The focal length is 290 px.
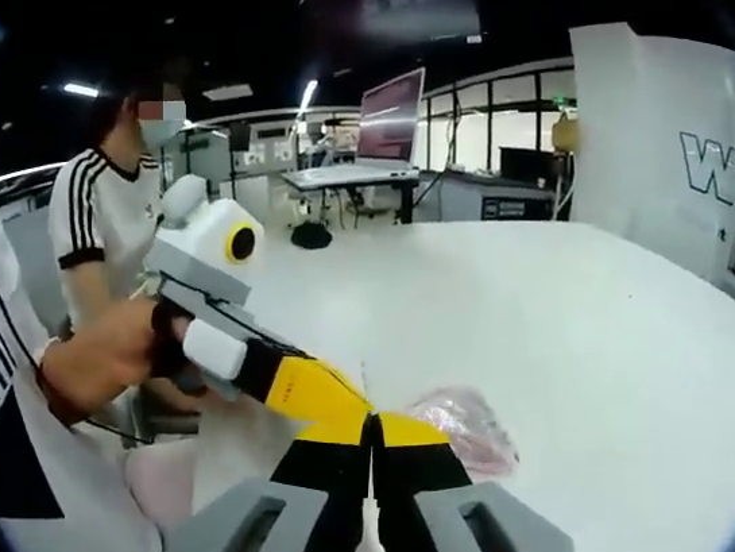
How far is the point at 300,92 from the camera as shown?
172.65 inches

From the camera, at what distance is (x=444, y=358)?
0.247 metres

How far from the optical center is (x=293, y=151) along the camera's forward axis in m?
4.891

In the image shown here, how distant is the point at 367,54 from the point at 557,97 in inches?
105.91

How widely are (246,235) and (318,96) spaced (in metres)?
5.591

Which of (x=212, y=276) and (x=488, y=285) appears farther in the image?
(x=488, y=285)

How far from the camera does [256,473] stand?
0.137 m

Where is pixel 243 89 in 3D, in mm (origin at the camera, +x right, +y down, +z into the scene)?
(-2028, -3085, 3624)

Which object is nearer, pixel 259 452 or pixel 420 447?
pixel 420 447

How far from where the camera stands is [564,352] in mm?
236

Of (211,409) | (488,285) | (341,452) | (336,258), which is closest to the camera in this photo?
(341,452)

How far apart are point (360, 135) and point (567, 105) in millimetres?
3419

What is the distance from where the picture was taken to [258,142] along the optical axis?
465.4 cm

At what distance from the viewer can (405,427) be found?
0.094 m

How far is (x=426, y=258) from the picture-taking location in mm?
486

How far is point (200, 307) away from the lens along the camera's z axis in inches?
5.23

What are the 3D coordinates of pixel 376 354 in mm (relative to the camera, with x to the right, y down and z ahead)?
(9, 72, 255)

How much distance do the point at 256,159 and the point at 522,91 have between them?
4.660 meters

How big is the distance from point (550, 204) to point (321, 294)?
2.732 metres

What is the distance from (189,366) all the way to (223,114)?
19.209 ft

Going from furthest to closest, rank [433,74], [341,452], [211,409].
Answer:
[433,74]
[211,409]
[341,452]

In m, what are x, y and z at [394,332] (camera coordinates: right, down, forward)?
(0.028, 0.058, 0.287)

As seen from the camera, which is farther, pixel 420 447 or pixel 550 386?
pixel 550 386
